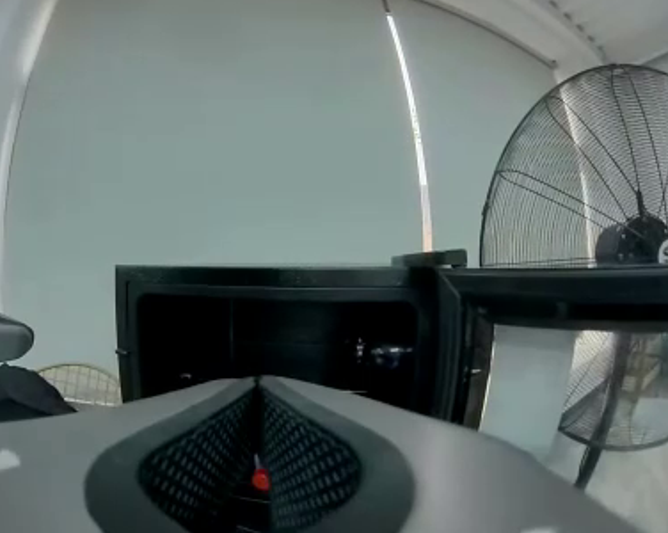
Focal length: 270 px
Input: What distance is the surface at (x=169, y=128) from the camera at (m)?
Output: Roughly 0.771m from the viewpoint.
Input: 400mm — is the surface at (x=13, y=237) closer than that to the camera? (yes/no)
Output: no
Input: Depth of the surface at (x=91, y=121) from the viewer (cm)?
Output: Looks like 65.4cm.
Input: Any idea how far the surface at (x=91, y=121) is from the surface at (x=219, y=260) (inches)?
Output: Straight line: 29.6in.
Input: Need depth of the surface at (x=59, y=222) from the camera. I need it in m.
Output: About 0.639m.
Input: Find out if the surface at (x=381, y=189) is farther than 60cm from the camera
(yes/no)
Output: yes
